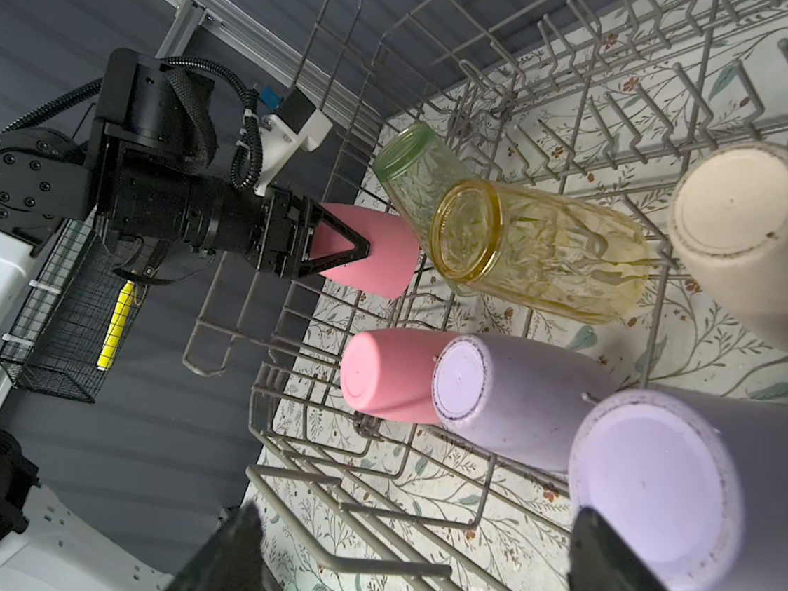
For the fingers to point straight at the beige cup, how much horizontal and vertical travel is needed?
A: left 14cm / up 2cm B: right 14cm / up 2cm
B: right 14cm / up 2cm

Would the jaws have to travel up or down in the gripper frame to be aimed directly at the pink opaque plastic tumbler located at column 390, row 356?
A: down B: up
A: down

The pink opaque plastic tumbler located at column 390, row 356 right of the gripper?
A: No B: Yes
A: No

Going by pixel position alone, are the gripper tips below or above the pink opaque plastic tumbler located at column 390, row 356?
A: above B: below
B: below

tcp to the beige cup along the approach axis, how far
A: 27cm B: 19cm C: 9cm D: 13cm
C: 9cm

